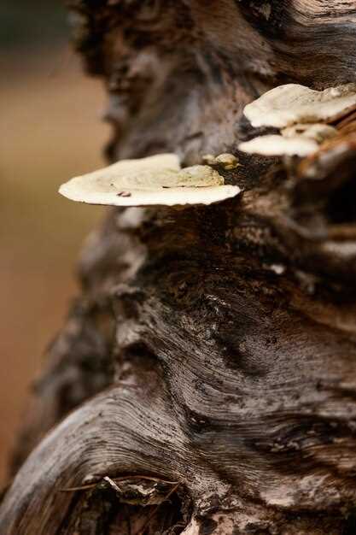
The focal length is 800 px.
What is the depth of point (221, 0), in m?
0.503
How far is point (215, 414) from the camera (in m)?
0.428
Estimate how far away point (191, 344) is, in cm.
44.5
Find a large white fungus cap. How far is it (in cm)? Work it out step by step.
Position in the image: (149, 185)
Opposite edges: (61, 186), (236, 186)
Size in pixels = 236 - 61 = 175 px
True size ≈ 9.5 cm
Depth = focal length * true size / size in pixels = 800 * 9.5 / 175 = 43.4 cm
